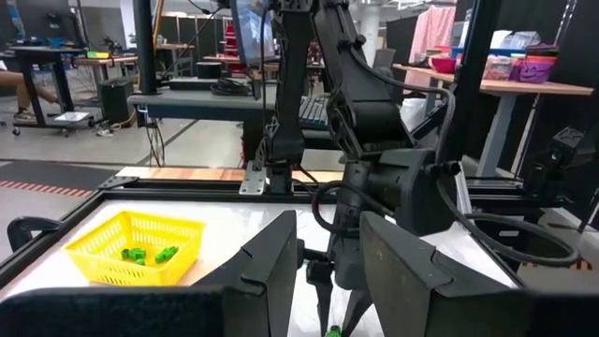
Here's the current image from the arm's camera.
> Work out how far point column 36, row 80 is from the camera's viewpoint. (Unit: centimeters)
The depth is 360.8 centimeters.
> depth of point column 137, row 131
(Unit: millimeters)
About 3888 millimeters from the camera.
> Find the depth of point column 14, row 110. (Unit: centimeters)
The camera is 429.3 centimeters from point column 14, row 110.
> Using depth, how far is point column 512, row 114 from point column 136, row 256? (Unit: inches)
Around 102.6 inches, point to point.
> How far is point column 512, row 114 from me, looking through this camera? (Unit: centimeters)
The camera is 223.8 centimeters from point column 512, row 114.
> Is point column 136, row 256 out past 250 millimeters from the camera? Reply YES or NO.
YES
